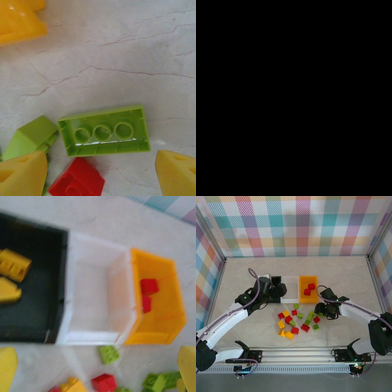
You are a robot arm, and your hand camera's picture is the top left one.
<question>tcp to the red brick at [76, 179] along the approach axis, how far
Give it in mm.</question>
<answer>Close to 13 mm.</answer>
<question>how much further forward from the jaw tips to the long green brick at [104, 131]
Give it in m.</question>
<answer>I'd say 0.027 m.</answer>
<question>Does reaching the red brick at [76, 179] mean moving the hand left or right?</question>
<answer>The red brick at [76, 179]? left.</answer>
